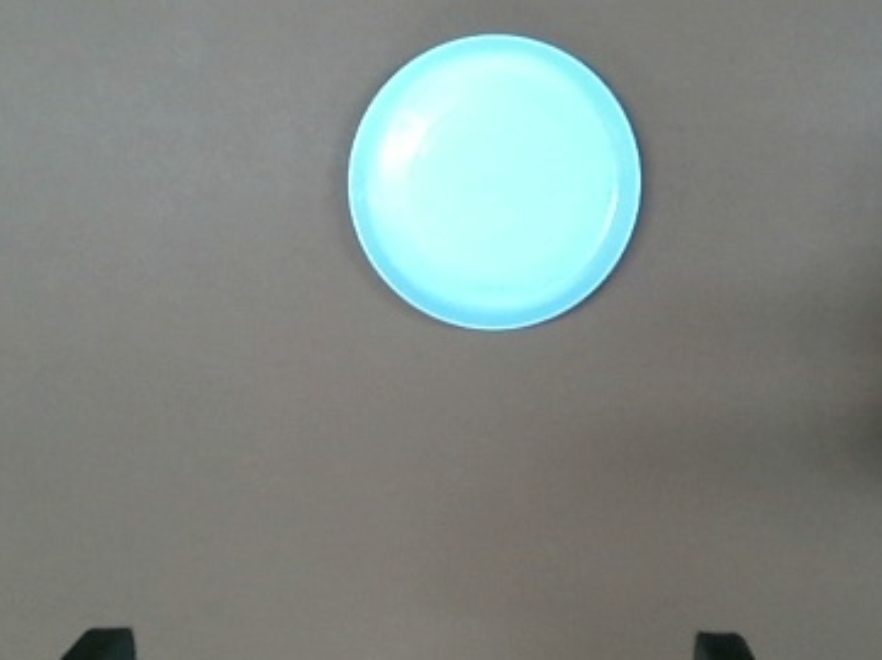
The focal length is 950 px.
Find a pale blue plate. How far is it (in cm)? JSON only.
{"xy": [495, 154], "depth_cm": 60.9}
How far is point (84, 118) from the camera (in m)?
0.624
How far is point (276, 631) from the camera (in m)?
0.668
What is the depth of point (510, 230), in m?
0.615
